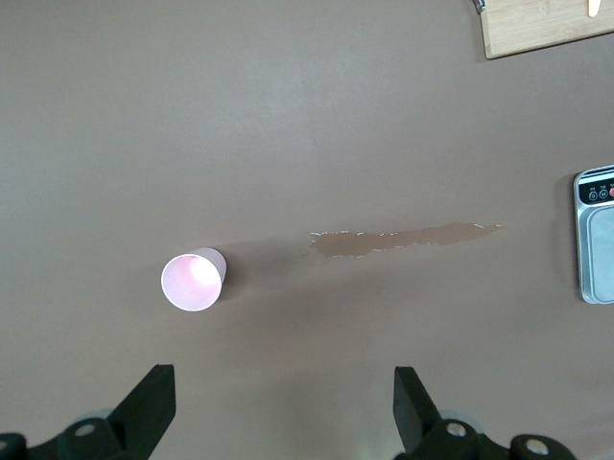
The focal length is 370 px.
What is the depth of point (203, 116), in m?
0.510
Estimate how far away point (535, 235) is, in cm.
55.0
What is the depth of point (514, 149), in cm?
52.5
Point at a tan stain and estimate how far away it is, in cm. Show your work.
Position in the image: (342, 243)
Edge pixels: (310, 246), (494, 233)
Size in the image = sqrt((494 - 310)^2 + (246 - 233)^2) = 184 px
Real size ≈ 27.3 cm
Distance = focal length * real size / size in the image = 370 * 27.3 / 184 = 54.9 cm
